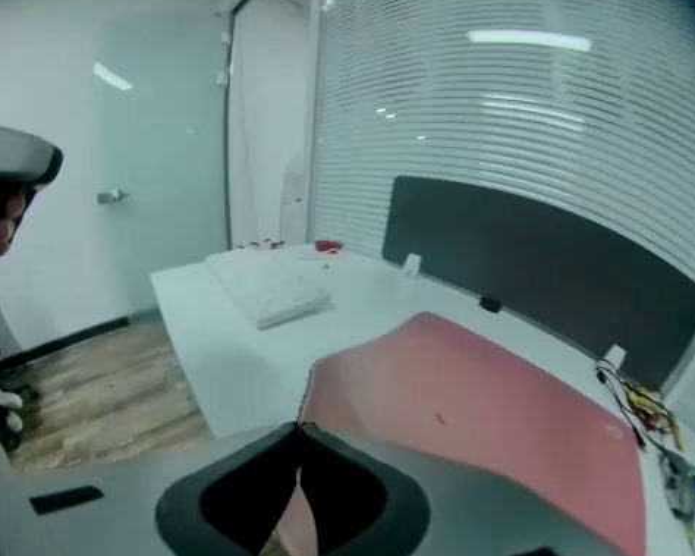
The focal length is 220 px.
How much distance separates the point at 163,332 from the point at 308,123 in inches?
63.32

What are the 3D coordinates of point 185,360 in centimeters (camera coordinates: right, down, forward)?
(-19.4, 9.6, 20.9)

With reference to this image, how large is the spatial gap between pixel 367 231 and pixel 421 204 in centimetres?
21.1

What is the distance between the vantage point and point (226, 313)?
1.042 feet

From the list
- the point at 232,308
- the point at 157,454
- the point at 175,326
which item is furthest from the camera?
the point at 157,454

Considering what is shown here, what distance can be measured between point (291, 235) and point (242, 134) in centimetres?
95.8

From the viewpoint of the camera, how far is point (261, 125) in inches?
62.66

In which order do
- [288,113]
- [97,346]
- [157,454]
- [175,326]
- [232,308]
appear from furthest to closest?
1. [288,113]
2. [97,346]
3. [157,454]
4. [232,308]
5. [175,326]

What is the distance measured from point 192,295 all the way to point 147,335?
4.705ft

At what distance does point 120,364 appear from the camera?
2.814 feet

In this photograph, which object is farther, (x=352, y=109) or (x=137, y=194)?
(x=137, y=194)

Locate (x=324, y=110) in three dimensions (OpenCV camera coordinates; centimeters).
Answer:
(-5.9, -61.2, 73.1)

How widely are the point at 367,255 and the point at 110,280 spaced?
5.594 ft

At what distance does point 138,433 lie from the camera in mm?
554

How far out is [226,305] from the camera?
1.111 ft

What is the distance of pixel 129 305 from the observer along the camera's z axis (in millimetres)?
1141

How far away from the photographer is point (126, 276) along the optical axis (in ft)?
3.564

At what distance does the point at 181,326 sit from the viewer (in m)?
0.267

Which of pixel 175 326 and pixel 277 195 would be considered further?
pixel 277 195

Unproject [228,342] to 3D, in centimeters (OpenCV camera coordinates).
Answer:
(-15.6, 8.3, 25.4)

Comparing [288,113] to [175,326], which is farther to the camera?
[288,113]

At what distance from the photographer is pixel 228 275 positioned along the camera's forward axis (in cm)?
40.2

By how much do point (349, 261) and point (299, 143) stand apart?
5.789 ft
